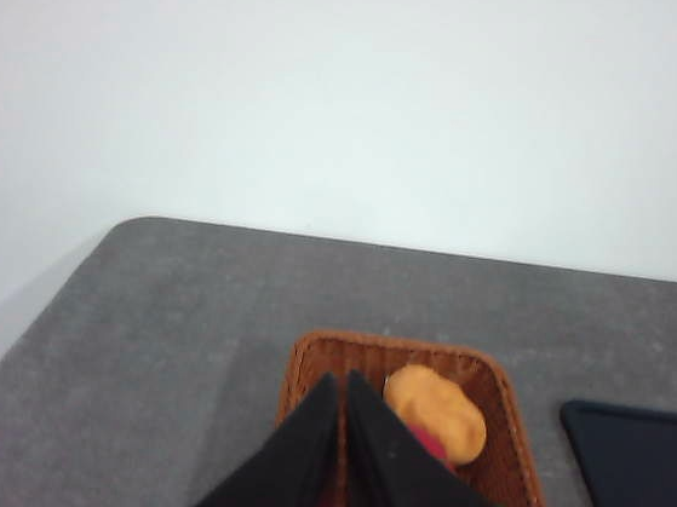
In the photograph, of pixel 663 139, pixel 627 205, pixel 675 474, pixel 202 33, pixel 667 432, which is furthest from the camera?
pixel 627 205

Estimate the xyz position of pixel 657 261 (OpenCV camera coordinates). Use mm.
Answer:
(475, 13, 821)

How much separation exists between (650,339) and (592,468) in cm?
27.1

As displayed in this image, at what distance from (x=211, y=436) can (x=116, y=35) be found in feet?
1.602

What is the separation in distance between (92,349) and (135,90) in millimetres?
337

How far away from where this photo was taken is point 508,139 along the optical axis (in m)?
0.727

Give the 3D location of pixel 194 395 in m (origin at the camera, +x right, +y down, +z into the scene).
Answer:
(-0.136, 0.134, 0.521)

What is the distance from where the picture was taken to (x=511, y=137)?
0.725m

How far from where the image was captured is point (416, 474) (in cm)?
8.0

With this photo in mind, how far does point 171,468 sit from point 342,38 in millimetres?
506

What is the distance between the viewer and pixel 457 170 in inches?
29.54

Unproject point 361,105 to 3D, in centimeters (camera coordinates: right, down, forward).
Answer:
(3.0, -19.0, 70.8)

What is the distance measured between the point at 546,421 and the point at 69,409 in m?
0.449

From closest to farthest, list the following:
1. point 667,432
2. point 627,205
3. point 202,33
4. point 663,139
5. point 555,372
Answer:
point 667,432 → point 555,372 → point 202,33 → point 663,139 → point 627,205

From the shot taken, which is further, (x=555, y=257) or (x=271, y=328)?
(x=555, y=257)

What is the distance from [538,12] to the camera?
2.125ft

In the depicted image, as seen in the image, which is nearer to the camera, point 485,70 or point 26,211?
point 485,70

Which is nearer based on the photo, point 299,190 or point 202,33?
point 202,33

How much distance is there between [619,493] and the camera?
1.575ft

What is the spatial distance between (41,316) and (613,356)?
648mm

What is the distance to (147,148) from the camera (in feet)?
2.436

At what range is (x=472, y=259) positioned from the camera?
0.815 metres

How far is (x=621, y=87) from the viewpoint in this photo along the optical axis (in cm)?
68.9
